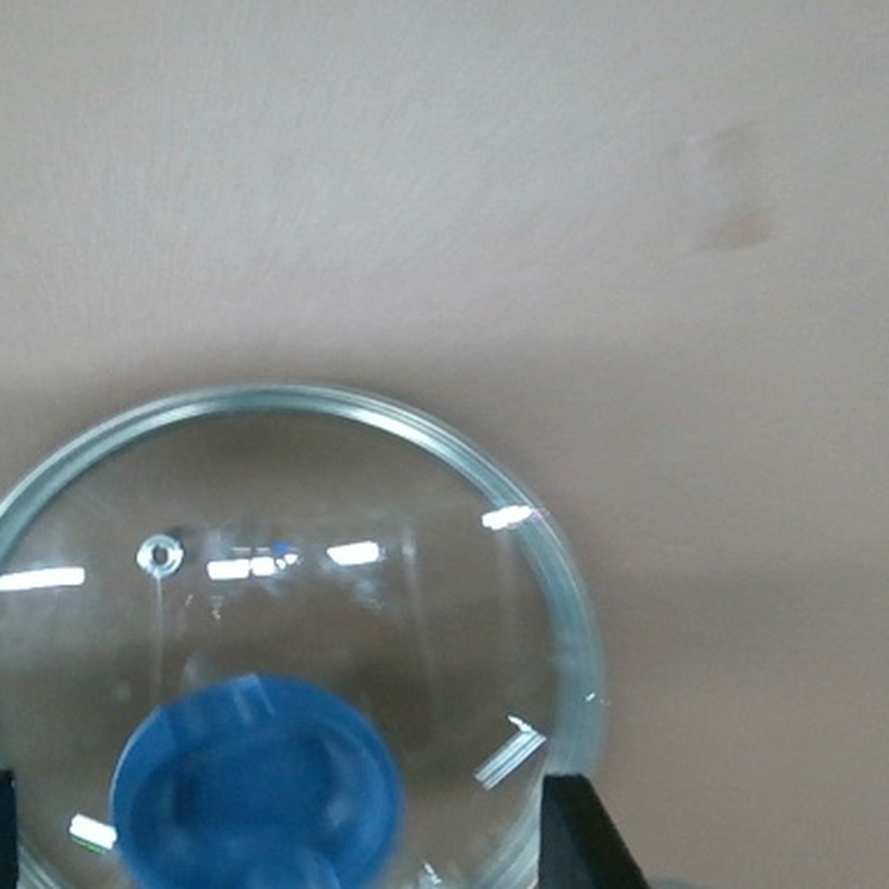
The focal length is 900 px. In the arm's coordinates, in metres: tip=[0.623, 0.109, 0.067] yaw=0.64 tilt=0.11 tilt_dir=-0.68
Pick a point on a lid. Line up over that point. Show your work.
Lid: at (268, 639)
Spot straight below the gripper: (291, 637)
Error right in the image ≈ -0.006 m
Error up in the image ≈ 0.000 m
Image right, in the arm's axes = (cos(yaw), sin(yaw)) = (cos(0.64), sin(0.64)) = (0.802, 0.597)
Image up, in the arm's axes = (-sin(yaw), cos(yaw)) = (-0.597, 0.802)
Move = error right * image right + error up * image up = -0.006 * (0.802, 0.597) + 0.000 * (-0.597, 0.802) = (-0.005, -0.004) m
Target = tip + move = (0.623, 0.109) + (-0.005, -0.004) = (0.618, 0.105) m
Length of the move = sqrt((-0.005)^2 + (-0.004)^2) = 0.006 m
Lined up before moving (within 0.02 m)? 0.006 < 0.02, so yes
